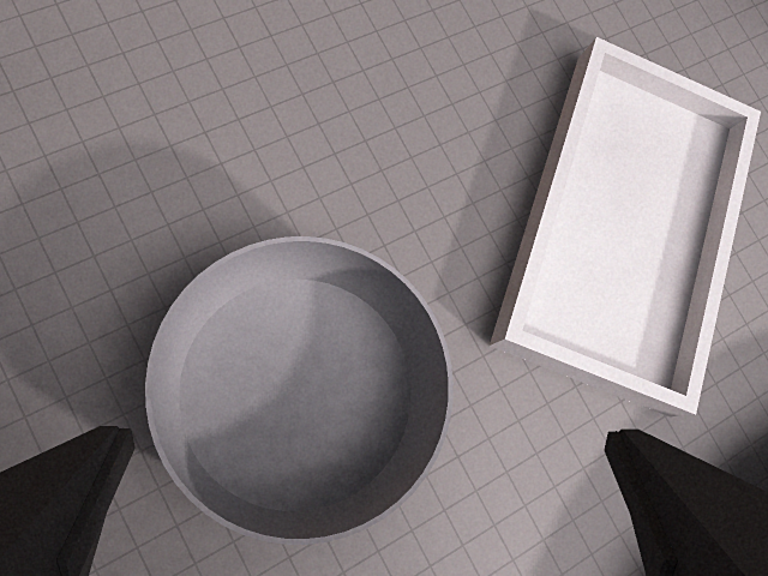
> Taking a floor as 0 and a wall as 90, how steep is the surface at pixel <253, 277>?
Approximately 70 degrees
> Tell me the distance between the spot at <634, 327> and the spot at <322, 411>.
Approximately 89mm
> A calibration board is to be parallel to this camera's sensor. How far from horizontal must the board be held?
Approximately 17 degrees
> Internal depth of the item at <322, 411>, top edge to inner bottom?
Approximately 20mm
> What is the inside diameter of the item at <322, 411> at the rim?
Approximately 63mm
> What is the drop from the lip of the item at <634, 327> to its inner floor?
Approximately 8mm
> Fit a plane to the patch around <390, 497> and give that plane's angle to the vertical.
Approximately 5 degrees
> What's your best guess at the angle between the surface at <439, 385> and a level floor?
Approximately 86 degrees
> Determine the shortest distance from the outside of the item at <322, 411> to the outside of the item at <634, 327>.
Approximately 21mm
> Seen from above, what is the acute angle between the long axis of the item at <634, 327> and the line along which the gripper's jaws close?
Approximately 71 degrees
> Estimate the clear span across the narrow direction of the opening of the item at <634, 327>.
Approximately 47mm
